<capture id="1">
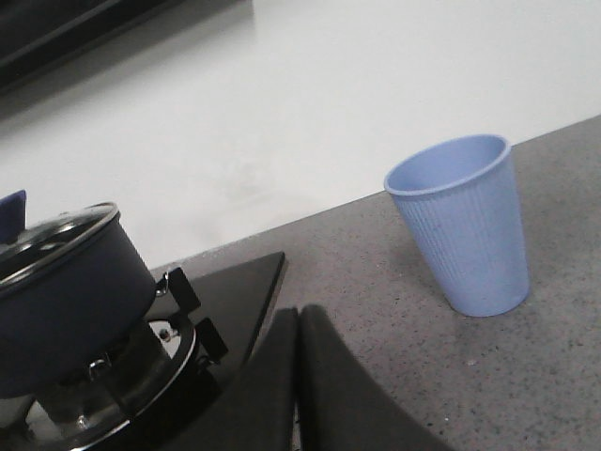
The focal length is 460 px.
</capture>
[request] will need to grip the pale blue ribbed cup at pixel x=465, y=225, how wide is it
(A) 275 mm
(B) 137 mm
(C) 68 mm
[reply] (C) 68 mm
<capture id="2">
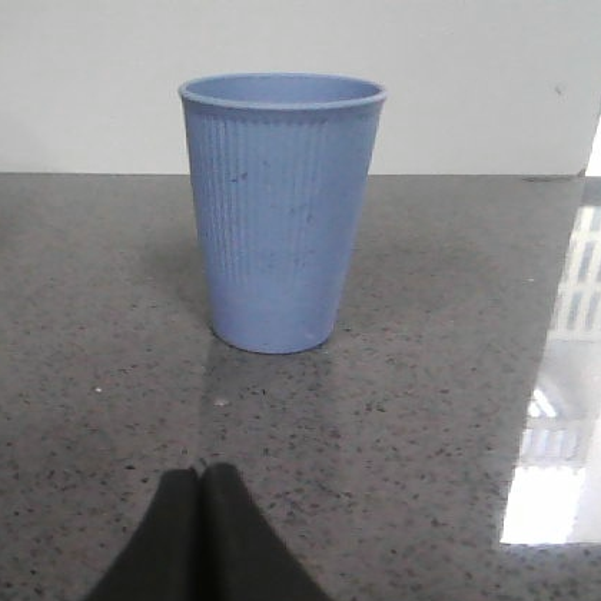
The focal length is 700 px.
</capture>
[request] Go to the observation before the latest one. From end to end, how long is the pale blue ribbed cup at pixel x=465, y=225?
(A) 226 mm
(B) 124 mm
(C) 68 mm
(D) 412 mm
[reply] (B) 124 mm
